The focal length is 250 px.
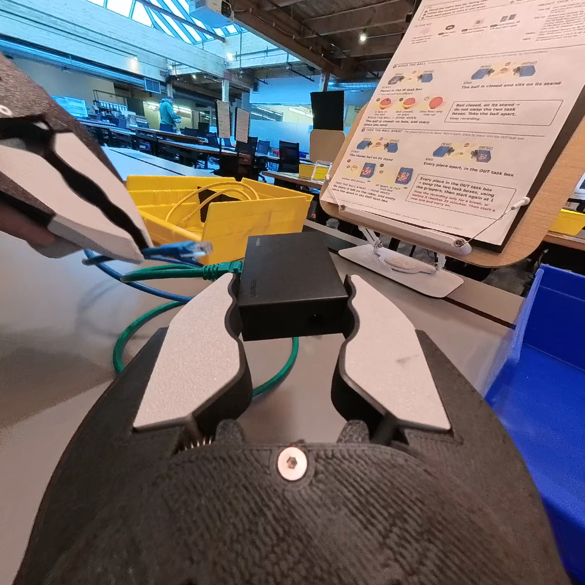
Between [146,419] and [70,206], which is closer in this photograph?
[146,419]

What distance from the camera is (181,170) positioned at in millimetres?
1015

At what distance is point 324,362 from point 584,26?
1.807 feet

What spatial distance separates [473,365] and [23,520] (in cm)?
37.3

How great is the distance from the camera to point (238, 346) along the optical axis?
8.2 centimetres

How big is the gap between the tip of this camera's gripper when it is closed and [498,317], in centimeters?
41.1

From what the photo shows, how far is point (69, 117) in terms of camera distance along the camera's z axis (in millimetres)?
174

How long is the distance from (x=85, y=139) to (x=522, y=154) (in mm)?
485

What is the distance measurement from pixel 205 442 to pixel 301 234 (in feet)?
0.454

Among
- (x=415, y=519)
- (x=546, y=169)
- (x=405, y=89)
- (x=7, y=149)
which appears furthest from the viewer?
(x=405, y=89)

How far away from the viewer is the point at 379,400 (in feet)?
0.218

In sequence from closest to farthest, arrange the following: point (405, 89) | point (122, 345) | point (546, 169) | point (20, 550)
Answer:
point (20, 550), point (122, 345), point (546, 169), point (405, 89)

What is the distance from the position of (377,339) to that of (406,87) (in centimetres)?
53.1

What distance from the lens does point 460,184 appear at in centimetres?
35.6

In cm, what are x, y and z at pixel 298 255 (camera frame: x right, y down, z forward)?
(0.4, -2.3, 14.8)

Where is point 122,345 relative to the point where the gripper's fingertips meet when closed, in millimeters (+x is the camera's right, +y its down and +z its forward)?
(-152, 55, 75)

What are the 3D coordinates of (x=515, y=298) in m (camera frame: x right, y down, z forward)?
(0.421, 0.011, 0.465)

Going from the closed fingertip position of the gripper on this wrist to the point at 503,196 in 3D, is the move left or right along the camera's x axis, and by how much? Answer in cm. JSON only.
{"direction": "right", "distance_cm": 28.4}

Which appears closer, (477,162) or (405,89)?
(477,162)

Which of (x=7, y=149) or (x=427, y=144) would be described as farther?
(x=427, y=144)

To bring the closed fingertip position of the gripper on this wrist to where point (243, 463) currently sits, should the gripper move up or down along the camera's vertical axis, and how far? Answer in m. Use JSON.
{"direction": "down", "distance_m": 0.043}

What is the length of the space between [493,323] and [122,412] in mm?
462

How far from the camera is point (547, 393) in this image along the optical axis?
0.252 meters

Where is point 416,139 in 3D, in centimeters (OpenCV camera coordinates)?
(20.2, -24.9, 39.9)

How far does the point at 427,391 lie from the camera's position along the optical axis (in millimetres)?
68

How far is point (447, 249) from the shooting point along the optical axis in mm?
353

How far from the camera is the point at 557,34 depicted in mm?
334
